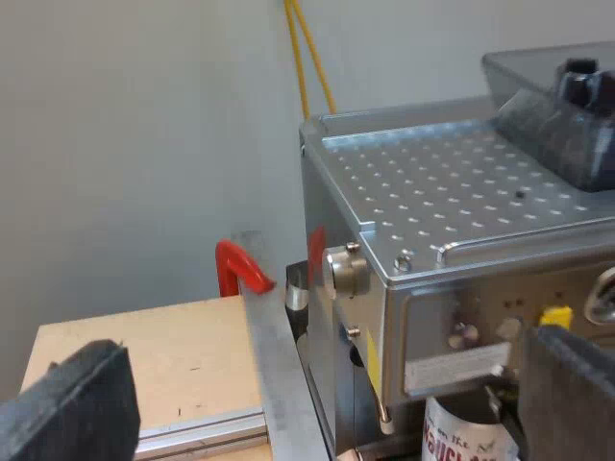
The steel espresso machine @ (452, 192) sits 40.5 centimeters from the camera.
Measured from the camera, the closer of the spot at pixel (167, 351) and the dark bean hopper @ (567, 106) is the dark bean hopper @ (567, 106).
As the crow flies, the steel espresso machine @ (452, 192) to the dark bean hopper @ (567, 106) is 9.1 centimeters.
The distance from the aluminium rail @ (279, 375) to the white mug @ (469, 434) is 24.6 centimeters.
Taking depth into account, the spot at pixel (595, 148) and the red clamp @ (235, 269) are 52.0 centimeters apart.
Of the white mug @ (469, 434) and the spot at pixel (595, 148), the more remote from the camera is the white mug @ (469, 434).
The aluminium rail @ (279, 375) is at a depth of 64.4 centimeters.
